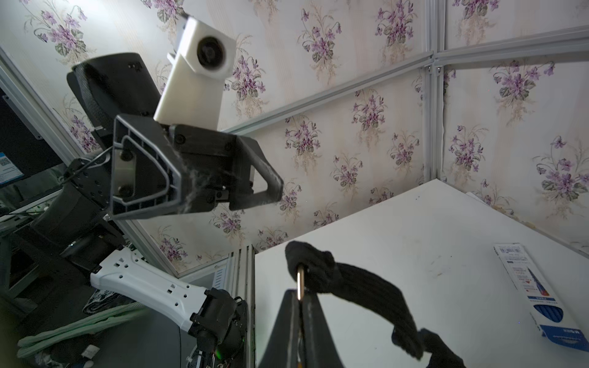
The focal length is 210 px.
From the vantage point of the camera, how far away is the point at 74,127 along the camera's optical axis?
517mm

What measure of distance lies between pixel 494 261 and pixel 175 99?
645 mm

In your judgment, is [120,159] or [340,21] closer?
[120,159]

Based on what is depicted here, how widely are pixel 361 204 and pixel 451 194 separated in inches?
10.99

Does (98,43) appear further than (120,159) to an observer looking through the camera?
Yes

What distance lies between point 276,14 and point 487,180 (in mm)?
720

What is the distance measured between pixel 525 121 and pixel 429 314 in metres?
0.464

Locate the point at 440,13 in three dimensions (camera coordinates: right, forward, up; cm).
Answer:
(38.7, 55.5, 42.7)

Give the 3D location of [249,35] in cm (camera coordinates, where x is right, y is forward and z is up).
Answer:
(-11.9, 51.9, 34.7)

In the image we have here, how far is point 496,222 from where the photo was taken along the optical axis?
52.9 cm

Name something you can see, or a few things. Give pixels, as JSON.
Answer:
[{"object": "metal ring", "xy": [299, 280]}]

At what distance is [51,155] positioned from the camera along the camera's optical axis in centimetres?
59.0

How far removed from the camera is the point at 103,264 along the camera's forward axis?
34.5 centimetres

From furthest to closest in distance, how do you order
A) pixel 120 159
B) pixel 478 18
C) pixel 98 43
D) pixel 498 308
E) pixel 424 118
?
pixel 424 118 > pixel 478 18 > pixel 98 43 > pixel 498 308 > pixel 120 159

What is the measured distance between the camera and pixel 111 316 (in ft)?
1.749

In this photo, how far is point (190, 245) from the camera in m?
0.713

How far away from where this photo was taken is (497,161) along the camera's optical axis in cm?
55.6

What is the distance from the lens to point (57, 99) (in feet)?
1.605
